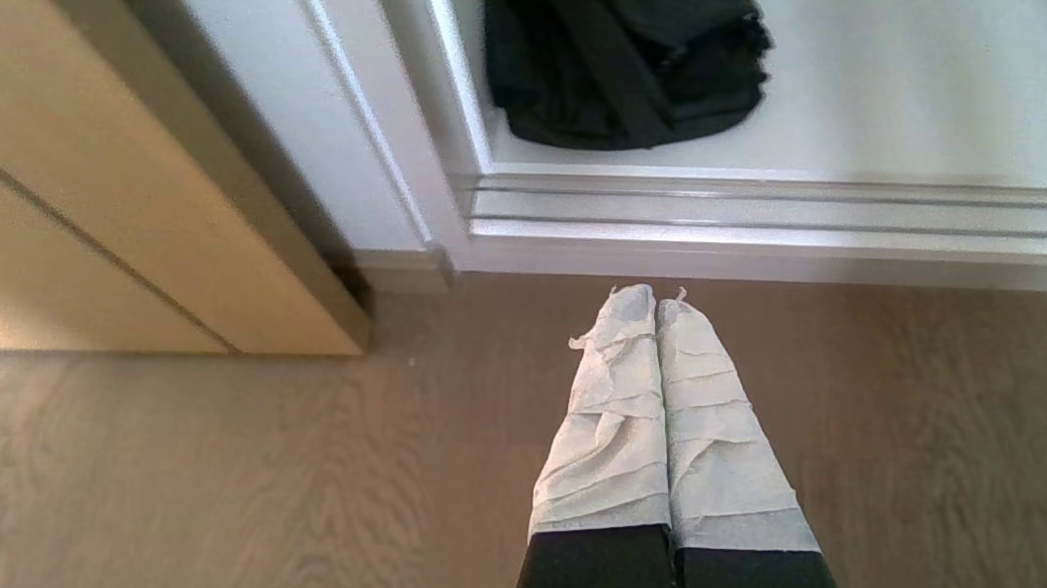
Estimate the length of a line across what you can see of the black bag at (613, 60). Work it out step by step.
Physical size: about 33.4 cm
Opposite edges: (487, 60), (759, 60)
Size in the image = 759 - 487 = 272 px
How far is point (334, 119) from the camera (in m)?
0.560
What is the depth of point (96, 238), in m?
0.537
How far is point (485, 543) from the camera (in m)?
0.691
